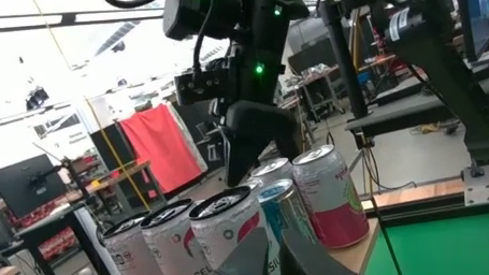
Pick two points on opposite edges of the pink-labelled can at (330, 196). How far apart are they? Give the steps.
Actual size ≈ 12.7 cm
Edges: (312, 149), (349, 245)
Apparent size = √((349 − 312)² + (245 − 149)²) = 103 px
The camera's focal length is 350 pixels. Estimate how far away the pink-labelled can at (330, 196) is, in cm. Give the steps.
Depth = focal length × actual size / apparent size = 350 × 12.7 / 103 = 43.2 cm
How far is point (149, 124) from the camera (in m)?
5.236
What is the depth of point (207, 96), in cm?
37.3
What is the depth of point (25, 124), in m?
4.472
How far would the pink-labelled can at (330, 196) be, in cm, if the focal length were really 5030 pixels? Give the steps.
Depth = focal length × actual size / apparent size = 5030 × 12.7 / 103 = 620.2 cm
